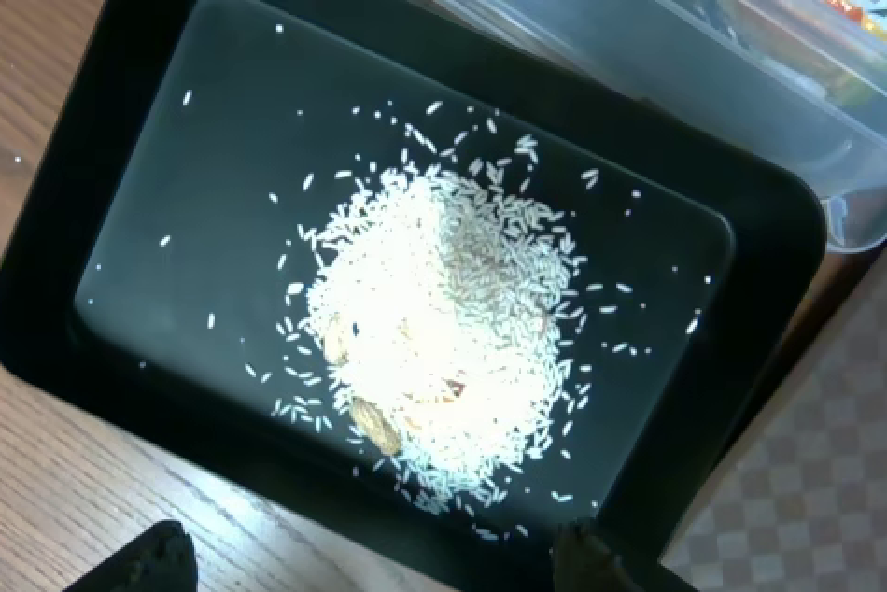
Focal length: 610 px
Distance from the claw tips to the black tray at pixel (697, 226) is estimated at 22 cm.
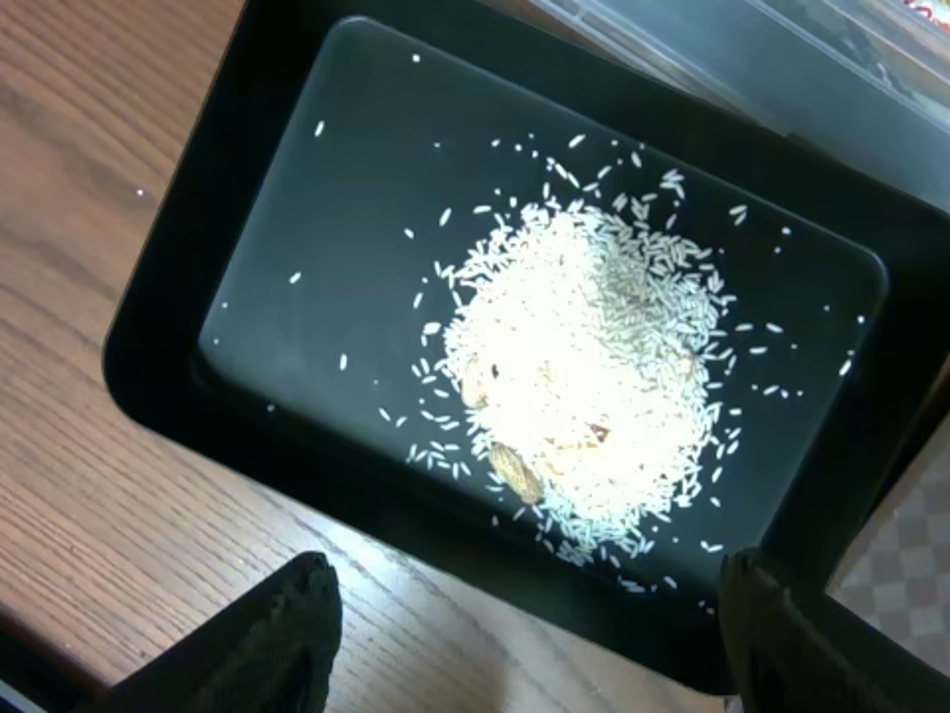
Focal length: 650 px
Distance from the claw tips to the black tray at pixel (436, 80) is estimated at 22 cm.
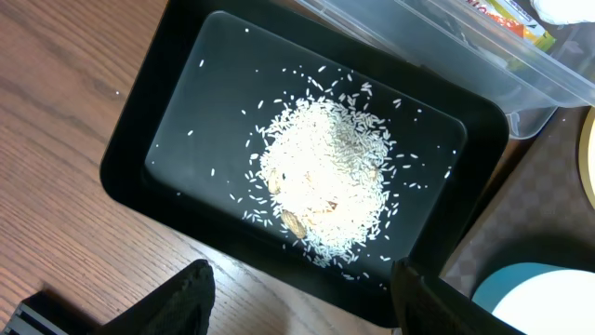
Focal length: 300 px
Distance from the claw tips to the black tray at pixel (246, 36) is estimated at 23 cm.
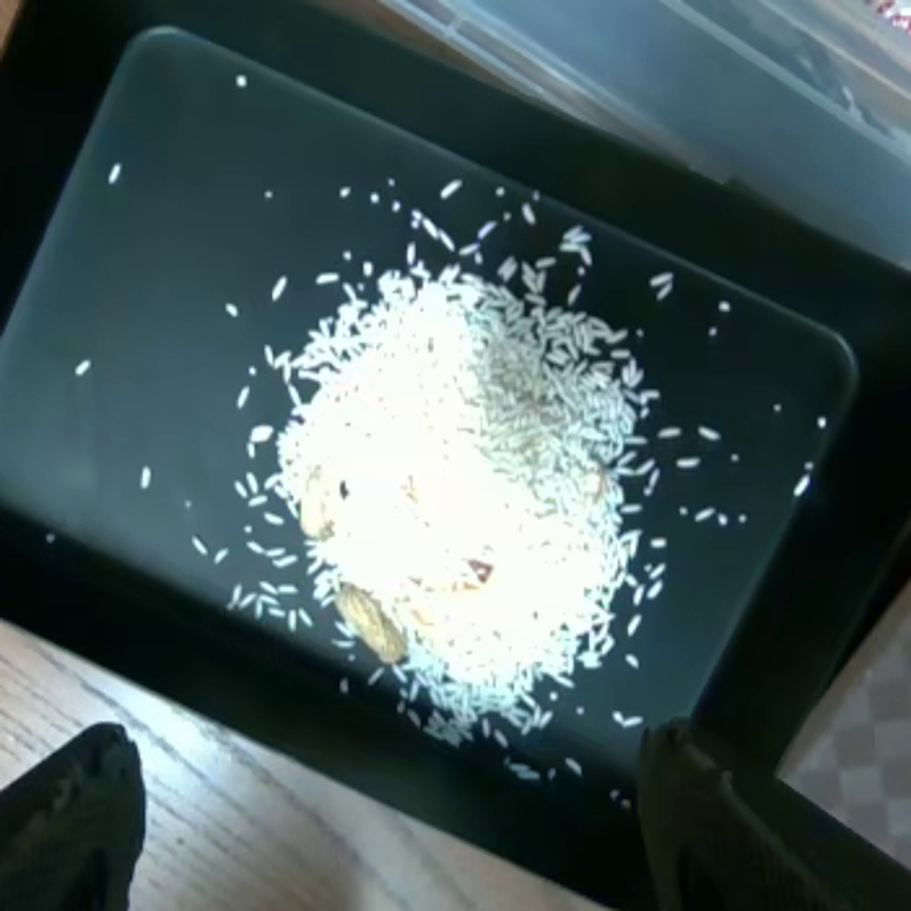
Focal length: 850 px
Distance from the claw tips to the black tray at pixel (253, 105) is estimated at 22 cm.
